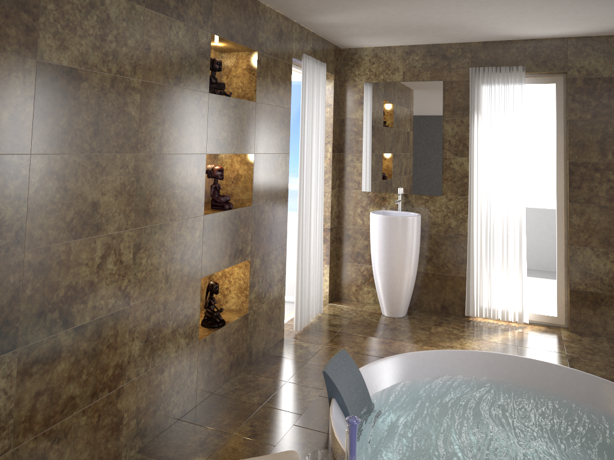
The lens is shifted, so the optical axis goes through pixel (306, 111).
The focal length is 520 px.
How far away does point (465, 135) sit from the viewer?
4765 millimetres

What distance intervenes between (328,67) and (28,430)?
364 centimetres

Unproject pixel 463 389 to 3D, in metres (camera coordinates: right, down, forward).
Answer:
(0.92, 1.64, 3.06)

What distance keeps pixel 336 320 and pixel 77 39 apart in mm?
3342

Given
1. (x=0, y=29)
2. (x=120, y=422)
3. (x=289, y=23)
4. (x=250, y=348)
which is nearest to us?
(x=0, y=29)

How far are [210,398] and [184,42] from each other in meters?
2.07

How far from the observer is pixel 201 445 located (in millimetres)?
2555

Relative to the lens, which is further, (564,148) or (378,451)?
(564,148)

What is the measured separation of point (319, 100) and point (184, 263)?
7.13 ft

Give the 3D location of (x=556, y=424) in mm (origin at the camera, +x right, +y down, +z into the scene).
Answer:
(1300, 1633, 2697)

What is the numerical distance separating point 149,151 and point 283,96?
5.25 feet

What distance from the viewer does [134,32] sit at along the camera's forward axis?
2.47 metres

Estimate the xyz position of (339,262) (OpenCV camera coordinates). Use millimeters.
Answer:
(324, 1499, 5135)

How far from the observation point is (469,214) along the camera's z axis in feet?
15.3

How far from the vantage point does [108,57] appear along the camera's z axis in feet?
7.60

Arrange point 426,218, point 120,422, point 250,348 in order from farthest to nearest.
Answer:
point 426,218
point 250,348
point 120,422

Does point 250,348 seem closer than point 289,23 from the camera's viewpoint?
Yes

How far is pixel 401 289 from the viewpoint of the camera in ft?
14.8

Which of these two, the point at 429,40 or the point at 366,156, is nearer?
the point at 429,40

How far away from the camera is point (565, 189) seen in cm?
453

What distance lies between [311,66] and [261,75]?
2.76 ft

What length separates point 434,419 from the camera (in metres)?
2.69

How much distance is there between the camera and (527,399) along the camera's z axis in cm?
296
